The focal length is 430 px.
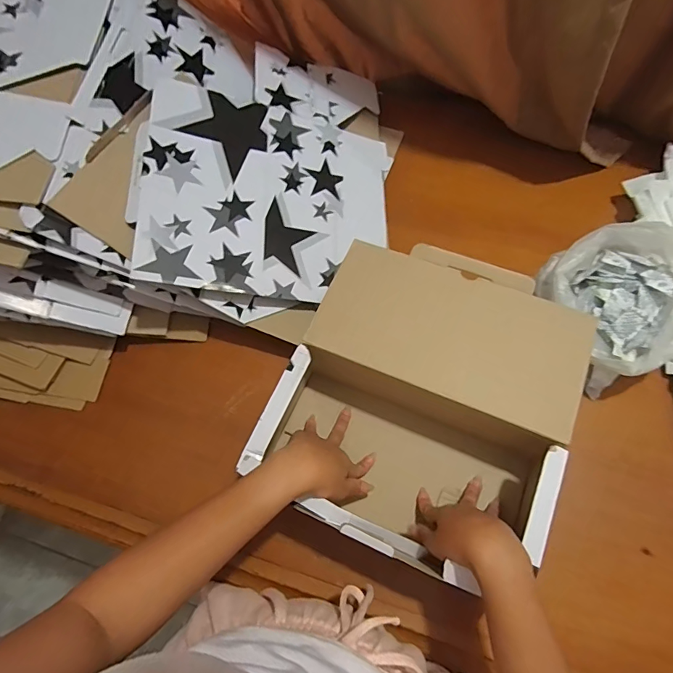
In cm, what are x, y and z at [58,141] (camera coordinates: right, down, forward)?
(-30.6, -21.4, 47.4)

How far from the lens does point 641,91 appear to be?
60.8 cm

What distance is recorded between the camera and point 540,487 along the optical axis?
15.31 inches

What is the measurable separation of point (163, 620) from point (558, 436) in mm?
372

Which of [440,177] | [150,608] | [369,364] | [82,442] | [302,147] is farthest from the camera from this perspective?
[440,177]

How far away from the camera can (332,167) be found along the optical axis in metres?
0.61

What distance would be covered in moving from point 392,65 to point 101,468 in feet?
2.60

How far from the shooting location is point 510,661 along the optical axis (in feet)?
0.98

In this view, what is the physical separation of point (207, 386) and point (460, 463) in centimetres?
32.8

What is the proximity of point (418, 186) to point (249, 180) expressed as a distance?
10.09 inches

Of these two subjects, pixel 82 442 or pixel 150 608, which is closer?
pixel 150 608

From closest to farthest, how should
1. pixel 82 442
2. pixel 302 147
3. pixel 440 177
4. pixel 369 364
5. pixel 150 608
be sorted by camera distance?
pixel 150 608, pixel 369 364, pixel 82 442, pixel 302 147, pixel 440 177

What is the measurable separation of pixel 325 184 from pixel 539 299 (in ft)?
1.04

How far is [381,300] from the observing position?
489 mm

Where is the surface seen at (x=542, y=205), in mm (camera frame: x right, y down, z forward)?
(302, -191, 631)

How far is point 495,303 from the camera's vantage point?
0.47 m

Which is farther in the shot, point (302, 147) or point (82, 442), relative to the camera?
point (302, 147)

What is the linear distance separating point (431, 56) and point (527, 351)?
0.45 m

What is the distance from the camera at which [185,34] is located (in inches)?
23.35

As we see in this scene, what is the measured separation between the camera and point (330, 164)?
60.7cm

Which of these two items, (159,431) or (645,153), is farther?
(645,153)

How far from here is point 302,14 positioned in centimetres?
70.0

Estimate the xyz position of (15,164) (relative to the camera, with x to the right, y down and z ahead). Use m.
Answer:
(-0.336, -0.179, 0.451)
